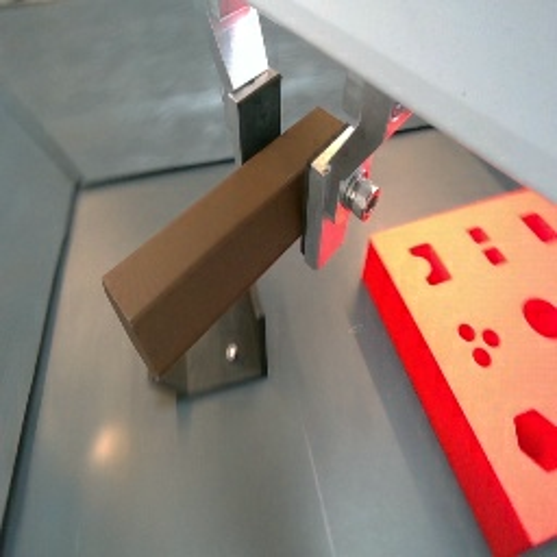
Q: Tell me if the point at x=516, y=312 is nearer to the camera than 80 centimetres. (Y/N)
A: Y.
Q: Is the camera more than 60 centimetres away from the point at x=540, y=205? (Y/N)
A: N.
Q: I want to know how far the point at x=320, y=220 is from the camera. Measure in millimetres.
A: Roughly 123 millimetres from the viewpoint.
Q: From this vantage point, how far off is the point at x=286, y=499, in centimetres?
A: I'd estimate 27.6 centimetres.
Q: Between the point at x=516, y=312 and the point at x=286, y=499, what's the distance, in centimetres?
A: Estimated: 24.1 centimetres.
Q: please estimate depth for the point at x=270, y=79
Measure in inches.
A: The camera is 5.0 inches from the point at x=270, y=79.
